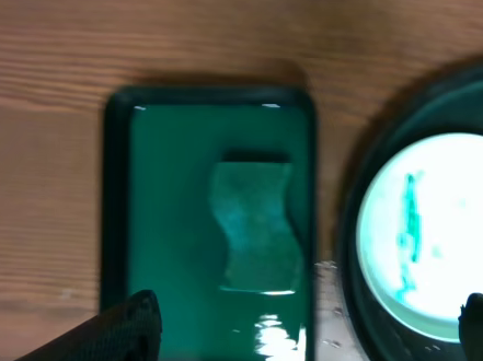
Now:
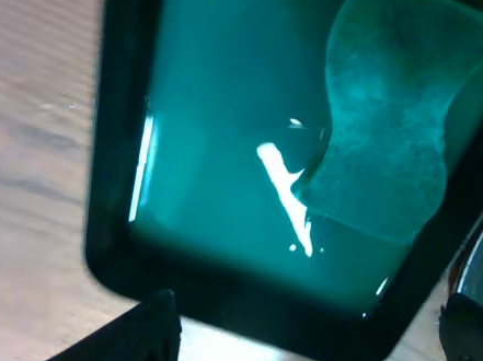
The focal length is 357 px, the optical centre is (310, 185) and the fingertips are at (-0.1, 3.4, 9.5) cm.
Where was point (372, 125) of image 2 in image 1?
[244, 231]
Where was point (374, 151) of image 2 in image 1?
[251, 244]
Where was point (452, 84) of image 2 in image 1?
[274, 195]
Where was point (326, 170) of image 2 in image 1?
[233, 264]
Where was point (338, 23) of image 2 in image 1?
[211, 189]
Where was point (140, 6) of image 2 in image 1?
[117, 214]
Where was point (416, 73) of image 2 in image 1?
[252, 197]
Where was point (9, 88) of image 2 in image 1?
[42, 287]
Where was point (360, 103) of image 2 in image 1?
[235, 221]
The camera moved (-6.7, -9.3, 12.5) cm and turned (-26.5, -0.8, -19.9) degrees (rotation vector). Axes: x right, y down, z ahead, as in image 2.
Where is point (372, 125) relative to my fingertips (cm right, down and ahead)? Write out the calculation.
In image 1: (244, 231)
Lens distortion: small
Without the rotation = (244, 231) rotated by (26.5, 0.8, 19.9) degrees = (263, 38)
Parallax in x = 263 - 372 = -109 px
Pixels from centre = 263 - 310 = -47 px
Depth = (focal length × move right - pixels from centre × move ahead) / parallax = (357 × (-6.7) - (-47) × 12.5) / (-109) = (-2391.9 - (-587.5)) / (-109) = -1804.4 / (-109) = 16.6 cm
Right of the camera = (x - centre x) × depth / focal length = (372 - 310) × 16.6 / 357 = 2.9 cm
Down from the camera = (y - centre y) × depth / focal length = (125 - 185) × 16.6 / 357 = -2.8 cm
From the fingertips = (right, down, depth) - fingertips = (2.9, -2.8, 16.6) - (-0.1, 3.4, 9.5) = (3.0, -6.2, 7.1) cm
Would closing now pinch that exact spot? no
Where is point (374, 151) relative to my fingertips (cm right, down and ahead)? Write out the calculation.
In image 1: (251, 244)
Lens distortion: small
Without the rotation = (251, 244) rotated by (26.5, 0.8, 19.9) degrees = (266, 54)
Parallax in x = 266 - 374 = -108 px
Pixels from centre = 266 - 310 = -44 px
Depth = (focal length × move right - pixels from centre × move ahead) / parallax = (357 × (-6.7) - (-44) × 12.5) / (-108) = (-2391.9 - (-550)) / (-108) = -1841.9 / (-108) = 17.1 cm
Right of the camera = (x - centre x) × depth / focal length = (374 - 310) × 17.1 / 357 = 3.1 cm
Down from the camera = (y - centre y) × depth / focal length = (151 - 185) × 17.1 / 357 = -1.6 cm
From the fingertips = (right, down, depth) - fingertips = (3.1, -1.6, 17.1) - (-0.1, 3.4, 9.5) = (3.2, -5.0, 7.6) cm
Would closing now pinch that exact spot? no
